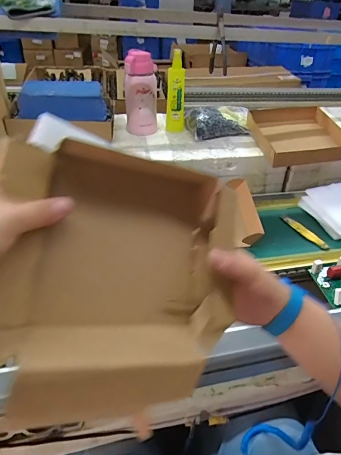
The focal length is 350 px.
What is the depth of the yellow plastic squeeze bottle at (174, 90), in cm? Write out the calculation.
Opposite edges: (176, 48), (174, 133)
Real size ≈ 21.8 cm
Size in pixels = √((176 − 174)² + (133 − 48)²) = 85 px
Depth = focal length × real size / size in pixels = 350 × 21.8 / 85 = 89.8 cm
